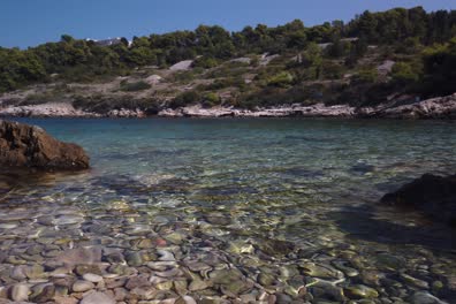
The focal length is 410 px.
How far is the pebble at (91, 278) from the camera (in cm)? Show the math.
Opposite edges: (82, 275), (103, 280)
Real span ≈ 20.7 cm
Span in the image = √((103 − 82)² + (280 − 275)²) = 22 px
Distance = focal length × real span / span in the image = 410 × 20.7 / 22 = 385.8 cm
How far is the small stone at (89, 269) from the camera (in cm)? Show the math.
Opposite edges: (73, 270), (100, 269)
Real span ≈ 27.2 cm
Span in the image = √((100 − 73)² + (270 − 269)²) = 27 px
Distance = focal length × real span / span in the image = 410 × 27.2 / 27 = 413.0 cm
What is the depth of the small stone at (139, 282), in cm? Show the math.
Opposite edges: (124, 284), (149, 279)
Real span ≈ 23.5 cm
Span in the image = √((149 − 124)² + (284 − 279)²) = 25 px
Distance = focal length × real span / span in the image = 410 × 23.5 / 25 = 385.4 cm
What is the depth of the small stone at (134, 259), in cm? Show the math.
Opposite edges: (125, 258), (143, 258)
Real span ≈ 18.9 cm
Span in the image = 143 − 125 = 18 px
Distance = focal length × real span / span in the image = 410 × 18.9 / 18 = 430.5 cm
